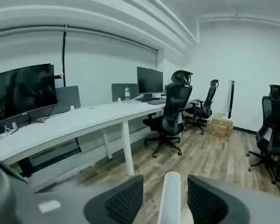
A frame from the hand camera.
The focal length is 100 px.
<question>Determine whether pixel (118, 161) is positioned farther from the camera than pixel (108, 90).</question>
<answer>No</answer>
<question>Is pixel (191, 40) nearer to the camera than pixel (233, 158), or the other way round?</question>
<answer>Pixel (233, 158) is nearer.</answer>
<question>How much distance separates the camera from pixel (172, 43) in feet?</question>
<answer>I'd estimate 6.9 ft.</answer>
